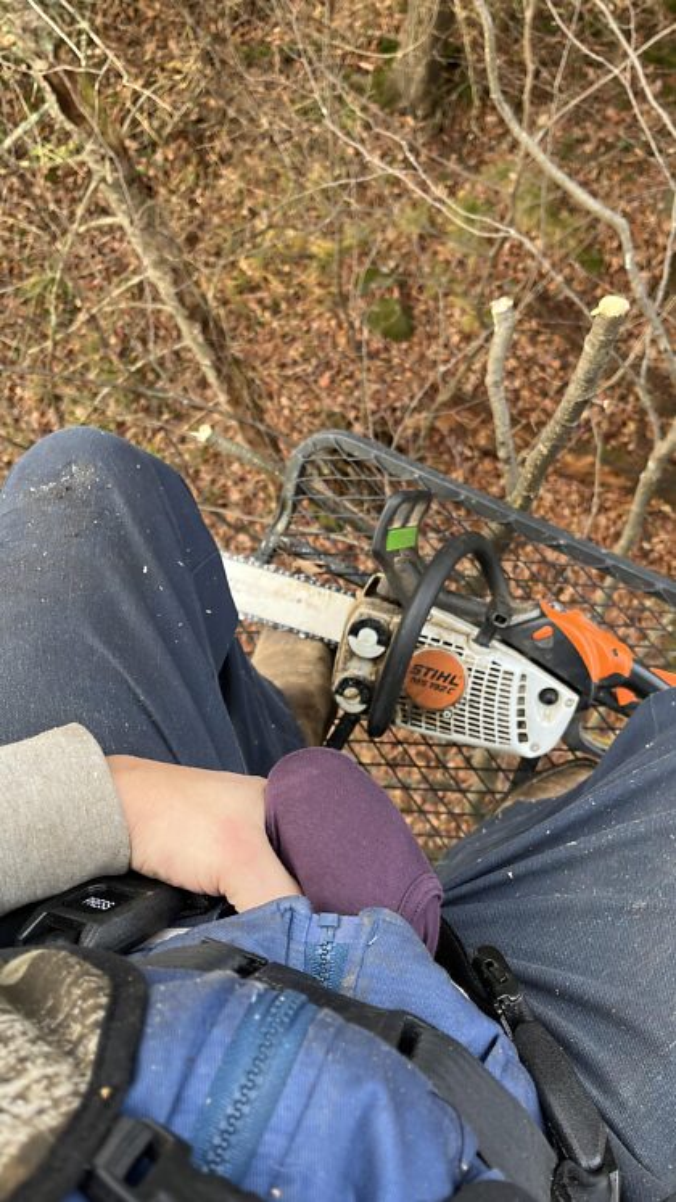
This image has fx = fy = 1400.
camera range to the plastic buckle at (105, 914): 64.4 cm
